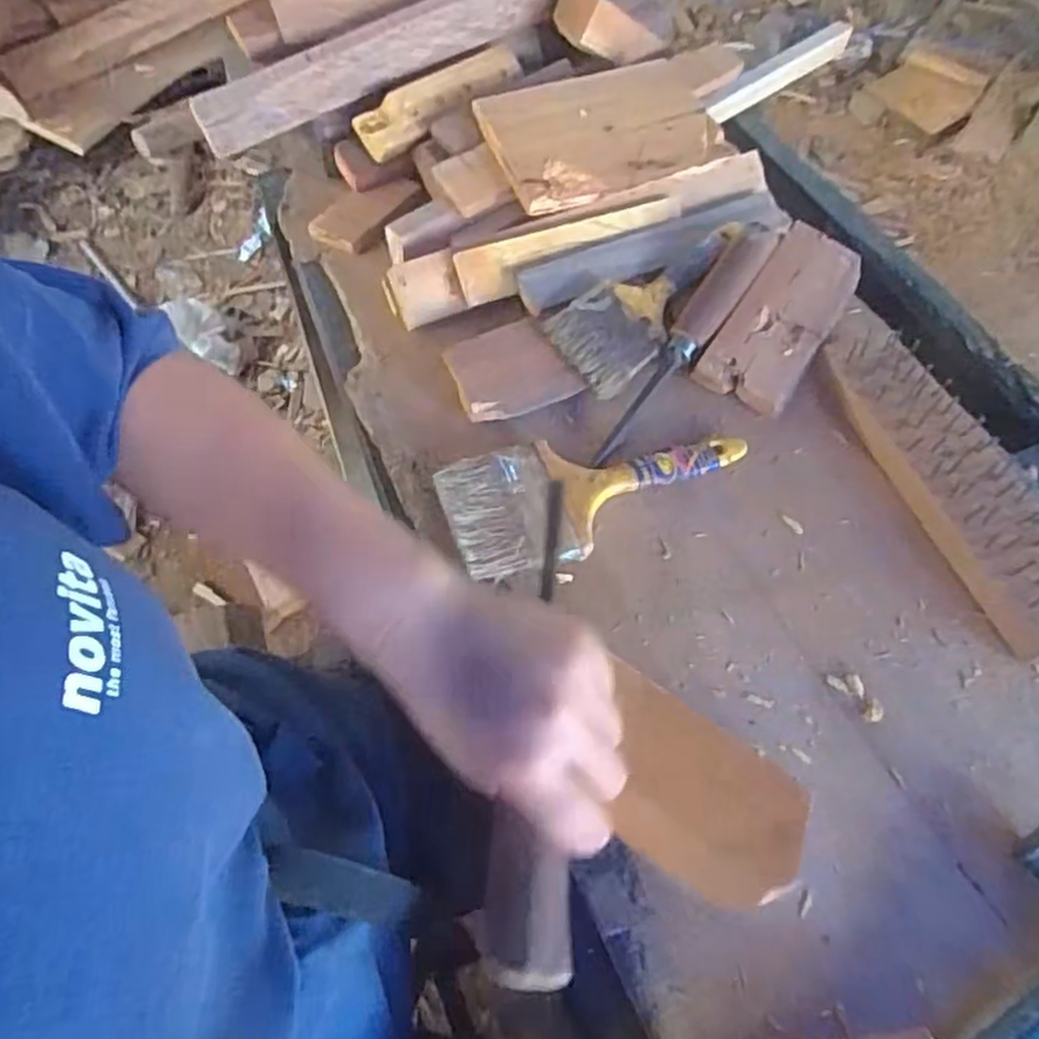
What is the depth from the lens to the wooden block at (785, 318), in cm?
56.9
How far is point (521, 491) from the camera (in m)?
0.492
